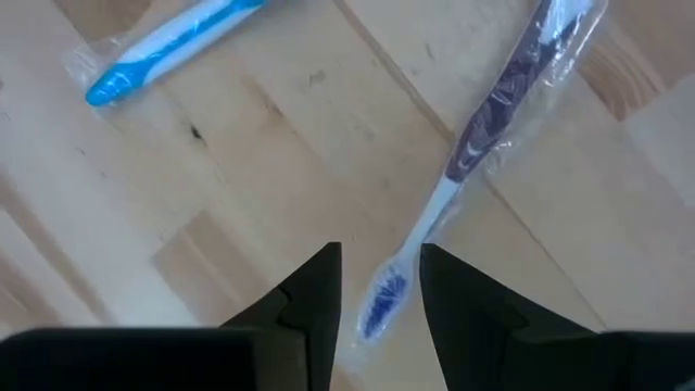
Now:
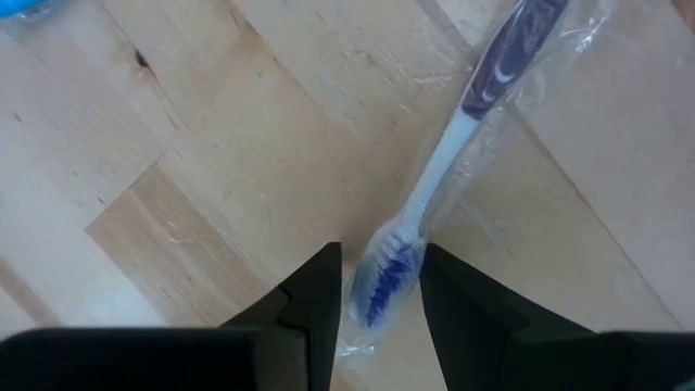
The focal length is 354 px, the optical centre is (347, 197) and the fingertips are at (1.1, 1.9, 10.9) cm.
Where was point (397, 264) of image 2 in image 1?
[391, 291]
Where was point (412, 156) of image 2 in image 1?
[404, 208]
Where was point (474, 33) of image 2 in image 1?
[451, 121]
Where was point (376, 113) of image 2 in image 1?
[375, 174]
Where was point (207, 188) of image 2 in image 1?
[242, 228]
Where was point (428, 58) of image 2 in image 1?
[415, 135]
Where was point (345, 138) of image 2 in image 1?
[351, 194]
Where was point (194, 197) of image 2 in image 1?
[233, 234]
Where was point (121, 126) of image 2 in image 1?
[178, 181]
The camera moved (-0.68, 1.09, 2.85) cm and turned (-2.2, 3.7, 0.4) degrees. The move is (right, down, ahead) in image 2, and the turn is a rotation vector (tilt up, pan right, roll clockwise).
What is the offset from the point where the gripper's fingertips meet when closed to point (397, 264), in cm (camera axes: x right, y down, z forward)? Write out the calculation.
Match in image 1: (391, 291)
Lens distortion: small
Corrected for the turn = (391, 291) rotated by (2.2, -3.7, -0.4) degrees = (368, 276)
Shift in x = 368 − 397 = -29 px
Pixels from centre = 368 − 347 = 21 px
Depth = (focal length × move right − pixels from centre × move ahead) / shift = (354 × (-0.68) − 21 × 2.85) / (-29) = (-240.72 − 59.85) / (-29) = -300.57 / (-29) = 10.4 cm
Right of the camera = (x − centre x) × depth / focal length = (397 − 347) × 10.4 / 354 = 1.5 cm
Down from the camera = (y − centre y) × depth / focal length = (264 − 197) × 10.4 / 354 = 2.0 cm
Offset = (right, down, depth) − fingertips = (1.5, 2.0, 10.4) − (1.1, 1.9, 10.9) = (0.4, 0.1, -0.5) cm
Between the fingers? yes
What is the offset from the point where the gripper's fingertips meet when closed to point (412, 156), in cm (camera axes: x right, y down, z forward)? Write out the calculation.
Match in image 1: (404, 208)
Lens distortion: small
Corrected for the turn = (404, 208) rotated by (2.2, -3.7, -0.4) degrees = (381, 194)
Shift in y = 194 − 156 = 38 px
Pixels from centre = 194 − 197 = -3 px
Depth = (focal length × move down − pixels from centre × move ahead) / shift = (354 × 1.09 − (-3) × 2.85) / 38 = (385.86 − (-8.55)) / 38 = 394.41 / 38 = 10.4 cm
Right of the camera = (x − centre x) × depth / focal length = (412 − 347) × 10.4 / 354 = 1.9 cm
Down from the camera = (y − centre y) × depth / focal length = (156 − 197) × 10.4 / 354 = -1.2 cm
Offset = (right, down, depth) − fingertips = (1.9, -1.2, 10.4) − (1.1, 1.9, 10.9) = (0.8, -3.1, -0.5) cm
Between the fingers? no
